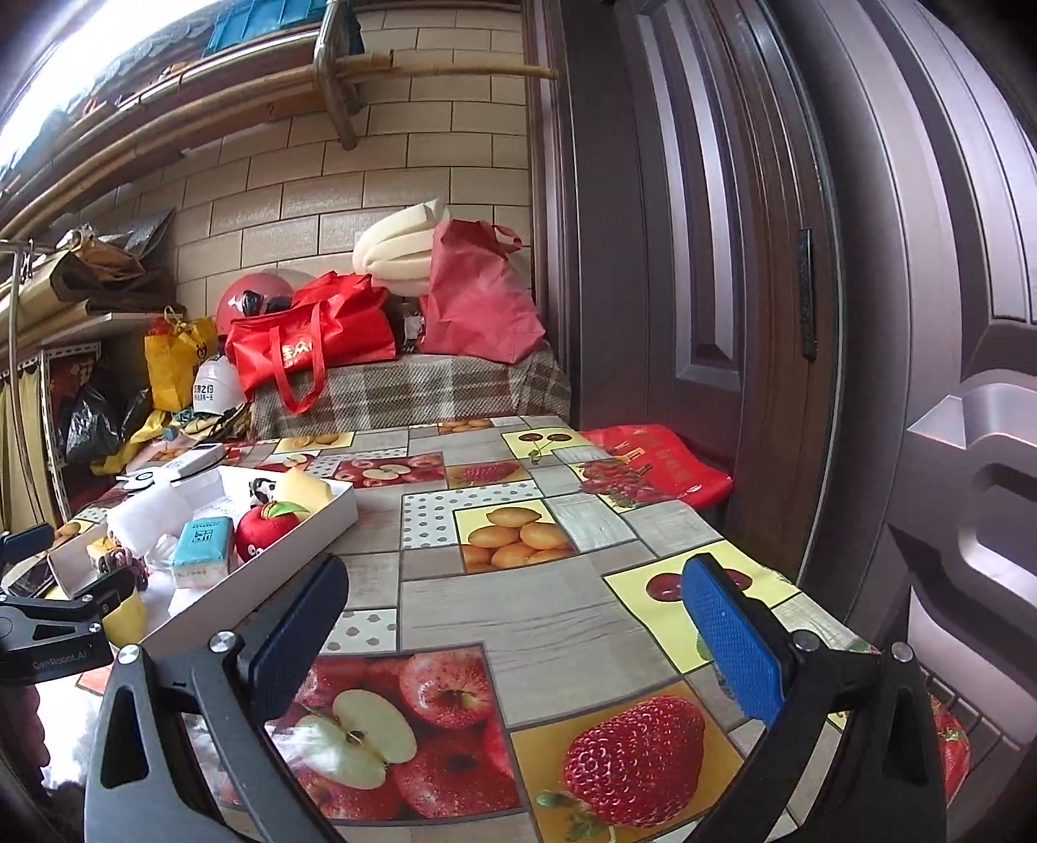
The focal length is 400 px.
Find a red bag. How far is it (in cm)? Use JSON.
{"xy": [480, 311], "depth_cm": 81.8}
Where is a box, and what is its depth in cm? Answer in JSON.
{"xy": [221, 493], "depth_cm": 44.1}
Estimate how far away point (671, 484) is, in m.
0.705
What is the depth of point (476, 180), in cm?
107.1
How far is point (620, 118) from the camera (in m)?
0.752
